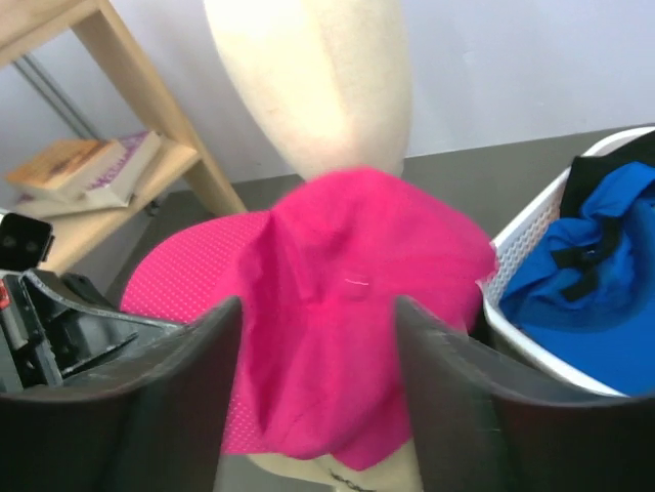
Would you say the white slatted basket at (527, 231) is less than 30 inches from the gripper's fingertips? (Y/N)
Y.
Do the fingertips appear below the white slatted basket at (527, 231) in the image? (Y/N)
Y.
